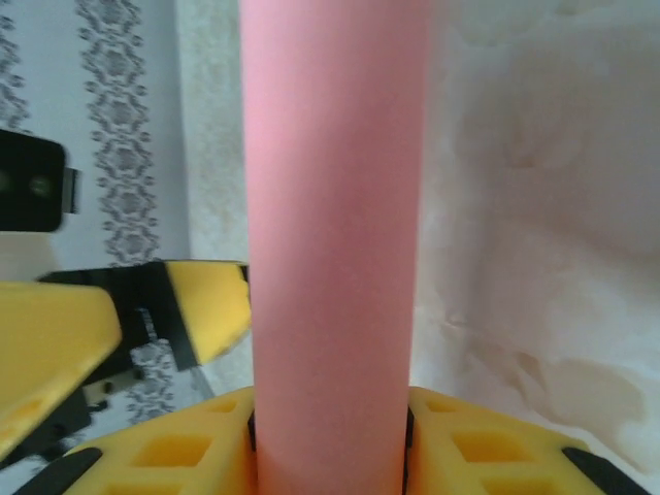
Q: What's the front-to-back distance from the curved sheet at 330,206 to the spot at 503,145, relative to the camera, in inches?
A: 3.4
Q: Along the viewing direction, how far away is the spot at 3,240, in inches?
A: 6.7
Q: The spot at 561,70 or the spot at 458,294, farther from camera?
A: spot at 458,294
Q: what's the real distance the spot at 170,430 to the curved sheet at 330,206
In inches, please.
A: 2.0
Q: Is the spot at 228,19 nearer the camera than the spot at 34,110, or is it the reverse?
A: spot at 228,19
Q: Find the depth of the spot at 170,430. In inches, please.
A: 2.8
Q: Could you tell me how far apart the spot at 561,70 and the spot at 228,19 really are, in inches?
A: 12.1
